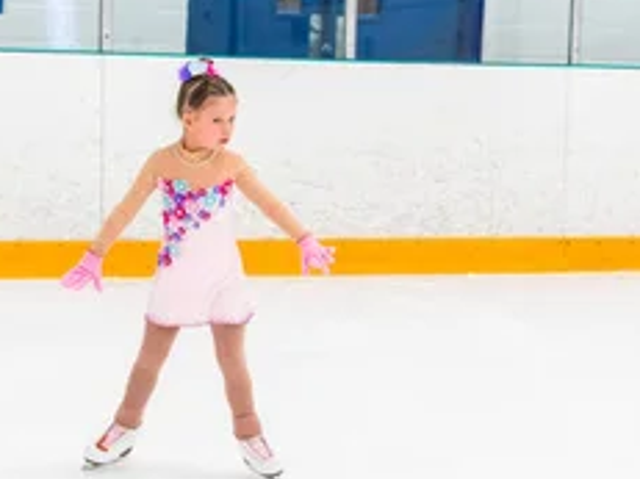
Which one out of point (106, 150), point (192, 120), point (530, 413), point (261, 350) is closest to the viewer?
point (192, 120)

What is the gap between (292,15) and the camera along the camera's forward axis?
9771mm

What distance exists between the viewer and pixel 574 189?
30.7 feet

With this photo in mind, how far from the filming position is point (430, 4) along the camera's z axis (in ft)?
35.3

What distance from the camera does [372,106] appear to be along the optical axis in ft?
29.9

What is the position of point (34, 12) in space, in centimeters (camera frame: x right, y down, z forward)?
(-134, -107, 1008)

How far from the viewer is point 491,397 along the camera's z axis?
5.74m

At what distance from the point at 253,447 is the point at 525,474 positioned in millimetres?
631

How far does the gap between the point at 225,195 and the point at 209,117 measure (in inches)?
7.5

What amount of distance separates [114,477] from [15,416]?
0.83m

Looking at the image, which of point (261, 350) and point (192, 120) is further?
point (261, 350)

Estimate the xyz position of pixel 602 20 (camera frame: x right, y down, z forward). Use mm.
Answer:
(1527, -1182, 11501)

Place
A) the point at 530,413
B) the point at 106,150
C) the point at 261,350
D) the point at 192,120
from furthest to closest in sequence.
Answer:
the point at 106,150, the point at 261,350, the point at 530,413, the point at 192,120

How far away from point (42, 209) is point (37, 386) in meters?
2.88

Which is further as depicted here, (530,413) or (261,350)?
(261,350)

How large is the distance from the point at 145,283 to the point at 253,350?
2.02 m

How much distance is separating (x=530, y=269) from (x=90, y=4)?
2535mm

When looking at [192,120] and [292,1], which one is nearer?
[192,120]

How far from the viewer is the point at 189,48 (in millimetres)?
9898

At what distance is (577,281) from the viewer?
8.94m

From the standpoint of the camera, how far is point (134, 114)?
28.6ft

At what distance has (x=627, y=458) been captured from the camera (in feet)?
15.9

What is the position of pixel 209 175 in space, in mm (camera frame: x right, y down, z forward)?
(-229, -131, 4394)
